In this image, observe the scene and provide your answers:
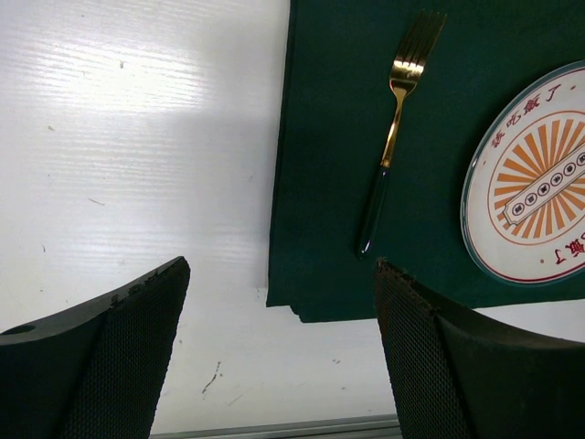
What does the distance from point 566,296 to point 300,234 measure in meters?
0.317

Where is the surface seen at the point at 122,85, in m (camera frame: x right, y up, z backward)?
(-0.115, 0.092, -0.239)

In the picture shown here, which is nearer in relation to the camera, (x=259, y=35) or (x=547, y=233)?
(x=259, y=35)

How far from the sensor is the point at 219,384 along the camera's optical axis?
350mm

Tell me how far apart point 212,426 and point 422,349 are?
351mm

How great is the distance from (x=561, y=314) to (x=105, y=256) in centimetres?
47.7

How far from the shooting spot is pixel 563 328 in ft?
1.361

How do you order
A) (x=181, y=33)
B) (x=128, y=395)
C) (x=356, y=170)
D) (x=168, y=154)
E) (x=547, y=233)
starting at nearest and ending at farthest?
(x=128, y=395) < (x=181, y=33) < (x=168, y=154) < (x=356, y=170) < (x=547, y=233)

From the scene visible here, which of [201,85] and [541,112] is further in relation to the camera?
[541,112]

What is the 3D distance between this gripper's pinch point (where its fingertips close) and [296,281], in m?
0.163

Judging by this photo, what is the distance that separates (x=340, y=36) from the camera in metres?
0.246

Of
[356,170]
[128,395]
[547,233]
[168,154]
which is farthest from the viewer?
[547,233]

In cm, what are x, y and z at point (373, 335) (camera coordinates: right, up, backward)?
(8.2, -11.4, -36.3)

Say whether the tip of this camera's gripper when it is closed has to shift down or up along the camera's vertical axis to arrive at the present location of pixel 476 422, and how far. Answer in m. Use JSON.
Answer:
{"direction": "down", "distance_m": 0.022}

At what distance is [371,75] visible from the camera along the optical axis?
26.1 centimetres

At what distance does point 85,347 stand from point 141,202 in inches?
8.30

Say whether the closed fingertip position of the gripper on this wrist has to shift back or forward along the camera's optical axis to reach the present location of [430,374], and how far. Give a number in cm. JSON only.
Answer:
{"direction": "back", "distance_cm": 6.4}

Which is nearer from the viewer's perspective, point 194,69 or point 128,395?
point 128,395

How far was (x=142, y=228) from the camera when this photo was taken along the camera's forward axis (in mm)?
278

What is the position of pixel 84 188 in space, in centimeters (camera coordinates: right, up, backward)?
(-15.1, 2.5, -25.9)

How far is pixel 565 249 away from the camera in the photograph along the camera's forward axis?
0.348 metres

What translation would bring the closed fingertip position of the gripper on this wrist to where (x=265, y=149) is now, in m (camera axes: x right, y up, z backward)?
(-0.014, 0.072, -0.124)

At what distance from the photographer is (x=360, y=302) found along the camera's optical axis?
1.097 ft

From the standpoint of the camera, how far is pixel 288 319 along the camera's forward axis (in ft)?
1.102

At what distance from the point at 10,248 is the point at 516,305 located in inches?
18.68

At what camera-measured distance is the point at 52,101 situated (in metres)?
0.235

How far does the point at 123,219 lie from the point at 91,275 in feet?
0.184
